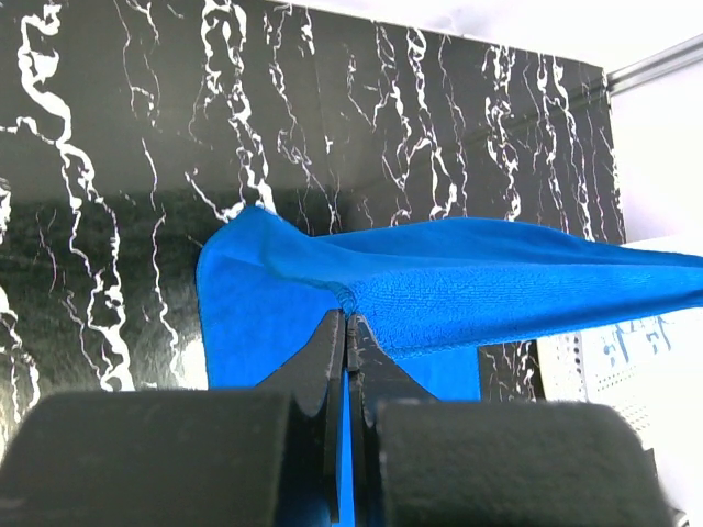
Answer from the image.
**What's the distance to the surface at (66,503) from the camera position, in centimetres?**
about 2.9 cm

**Estimate how far from the lens the surface at (10,182) is. Measure in centimetres.**
about 28.3 cm

**Which is more close to camera, the surface at (154,186) or the surface at (592,221)?**
the surface at (154,186)

**Work out which of the surface at (390,138) and the surface at (678,346) is closer to the camera.**
the surface at (390,138)

**distance from camera to the surface at (297,69), in centimetres?**
about 39.4 cm

**How much distance lies between the surface at (10,182) and the surface at (297,69), point to point, in centimetres?**
about 24.4 cm

